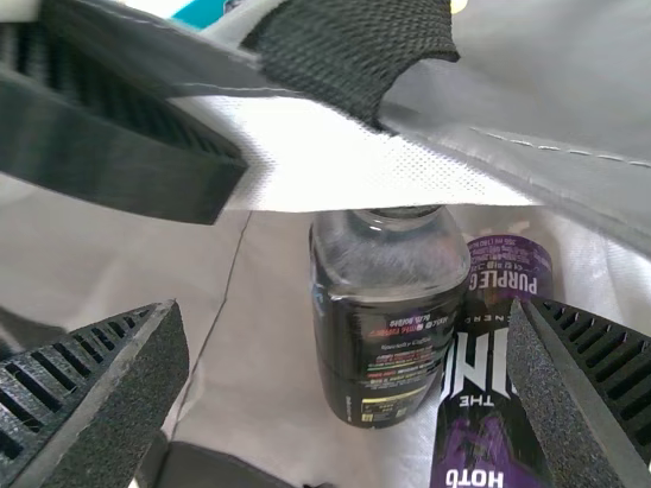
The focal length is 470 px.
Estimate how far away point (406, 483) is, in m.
0.256
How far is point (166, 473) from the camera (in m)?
0.186
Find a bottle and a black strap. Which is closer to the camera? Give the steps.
Bottle: at (389, 266), depth ≈ 17.8 cm
Black strap: at (341, 51), depth ≈ 9.3 cm
Comparison: 9.3 < 17.8
Answer: black strap
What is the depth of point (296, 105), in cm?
12.4
